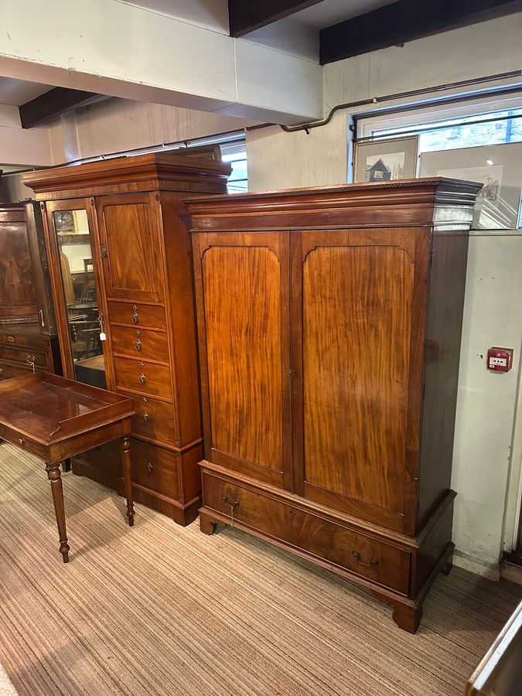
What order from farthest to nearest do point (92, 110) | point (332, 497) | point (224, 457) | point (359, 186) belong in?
point (92, 110) > point (224, 457) > point (332, 497) > point (359, 186)

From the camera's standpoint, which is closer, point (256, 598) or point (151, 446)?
point (256, 598)

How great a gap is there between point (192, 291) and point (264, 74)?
1.05m

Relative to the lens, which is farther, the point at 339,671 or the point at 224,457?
the point at 224,457

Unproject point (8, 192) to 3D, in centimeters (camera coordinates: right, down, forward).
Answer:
(-255, -157, 481)

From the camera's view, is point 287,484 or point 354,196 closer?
point 354,196

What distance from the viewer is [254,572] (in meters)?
2.26

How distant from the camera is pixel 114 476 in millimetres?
2920

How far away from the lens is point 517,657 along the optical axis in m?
0.94

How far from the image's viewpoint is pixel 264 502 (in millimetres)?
2268

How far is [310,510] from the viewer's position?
209 cm

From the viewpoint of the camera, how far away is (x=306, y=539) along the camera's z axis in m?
2.14

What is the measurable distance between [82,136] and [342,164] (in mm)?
2491

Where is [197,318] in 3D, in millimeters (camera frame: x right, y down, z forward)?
(-307, -144, 2309)

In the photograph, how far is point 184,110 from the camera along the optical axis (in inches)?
120

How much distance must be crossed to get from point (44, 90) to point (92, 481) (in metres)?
2.78

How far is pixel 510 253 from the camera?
192 centimetres

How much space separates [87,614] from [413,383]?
1.67 metres

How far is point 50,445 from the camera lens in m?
2.16

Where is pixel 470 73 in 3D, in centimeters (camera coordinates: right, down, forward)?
(83, -109, 190)

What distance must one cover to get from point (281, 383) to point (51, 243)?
5.73 feet

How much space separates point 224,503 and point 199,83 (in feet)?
6.30

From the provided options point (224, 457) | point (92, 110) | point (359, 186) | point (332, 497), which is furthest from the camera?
point (92, 110)
